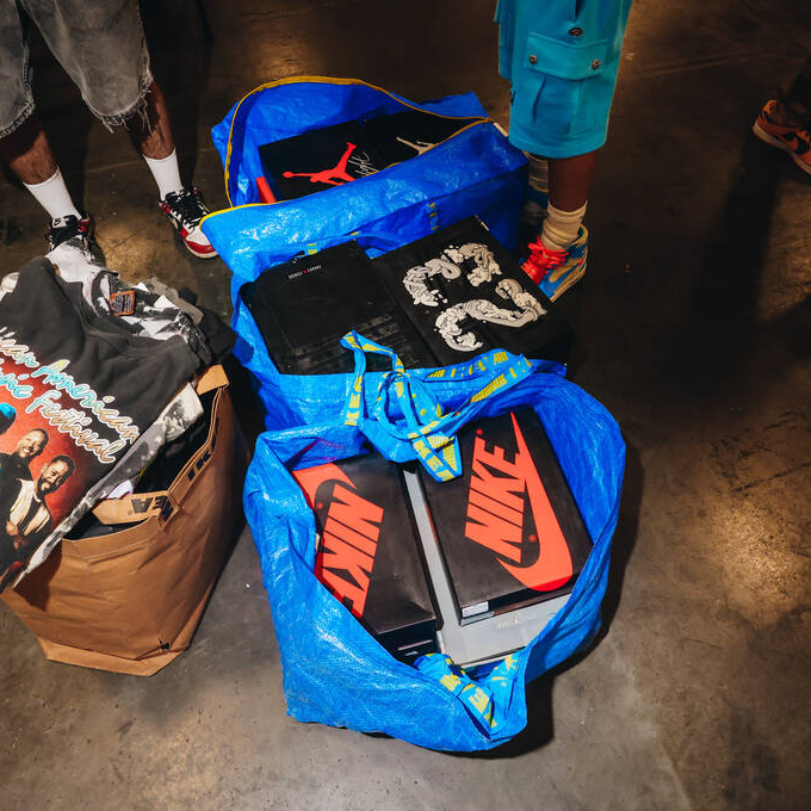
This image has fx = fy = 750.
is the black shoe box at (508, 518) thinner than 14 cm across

No

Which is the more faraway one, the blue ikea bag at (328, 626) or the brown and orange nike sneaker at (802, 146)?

The brown and orange nike sneaker sits farther back.

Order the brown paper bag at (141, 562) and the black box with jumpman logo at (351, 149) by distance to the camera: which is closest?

The brown paper bag, I think.

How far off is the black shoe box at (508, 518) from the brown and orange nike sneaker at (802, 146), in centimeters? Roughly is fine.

Roughly 128 cm.

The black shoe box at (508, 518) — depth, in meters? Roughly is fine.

Approximately 0.99 m.

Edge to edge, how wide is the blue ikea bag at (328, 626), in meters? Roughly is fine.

I'd say 0.51 m.

